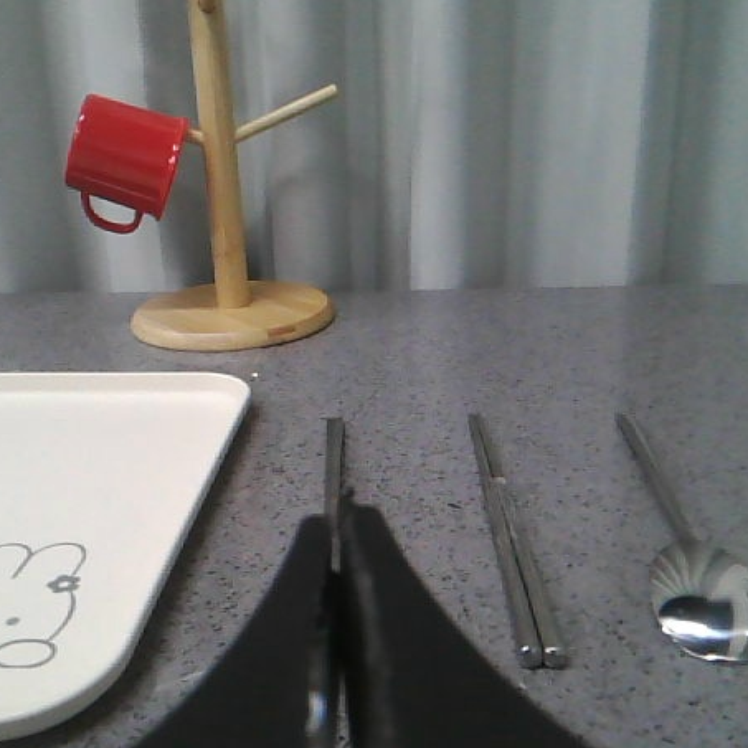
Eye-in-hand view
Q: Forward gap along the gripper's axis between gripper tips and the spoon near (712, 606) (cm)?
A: 12.9 cm
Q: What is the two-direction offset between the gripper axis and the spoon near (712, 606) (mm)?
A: 125 mm right, 105 mm down
